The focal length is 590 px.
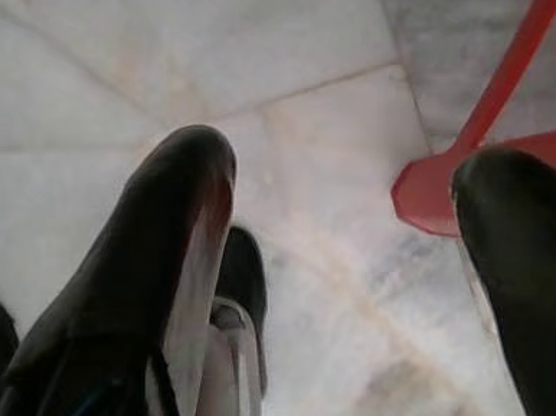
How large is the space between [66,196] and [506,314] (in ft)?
1.982

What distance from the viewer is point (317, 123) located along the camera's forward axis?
0.633 m

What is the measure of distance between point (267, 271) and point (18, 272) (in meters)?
0.272

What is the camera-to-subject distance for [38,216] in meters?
0.632

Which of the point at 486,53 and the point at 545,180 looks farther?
the point at 486,53

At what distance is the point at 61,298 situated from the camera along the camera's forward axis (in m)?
0.080

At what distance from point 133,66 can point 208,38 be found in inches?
3.46

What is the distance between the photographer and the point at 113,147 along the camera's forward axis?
0.631 meters

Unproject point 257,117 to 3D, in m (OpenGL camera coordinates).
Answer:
(-0.023, 0.100, -0.632)

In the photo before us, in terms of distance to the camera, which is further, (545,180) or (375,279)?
(375,279)

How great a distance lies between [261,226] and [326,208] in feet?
0.243

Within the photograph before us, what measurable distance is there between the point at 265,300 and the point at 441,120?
0.276m

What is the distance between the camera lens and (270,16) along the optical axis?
2.048ft

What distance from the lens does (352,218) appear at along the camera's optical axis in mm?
641

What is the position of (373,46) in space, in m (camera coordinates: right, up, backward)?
(0.105, 0.177, -0.627)

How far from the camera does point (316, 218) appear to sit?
64.1cm

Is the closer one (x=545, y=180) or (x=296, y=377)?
(x=545, y=180)

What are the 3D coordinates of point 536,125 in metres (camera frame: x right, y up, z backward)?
(0.285, 0.091, -0.635)

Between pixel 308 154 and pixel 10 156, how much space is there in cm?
32.6

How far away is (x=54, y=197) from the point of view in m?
0.632

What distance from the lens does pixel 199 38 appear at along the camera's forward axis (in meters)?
0.625
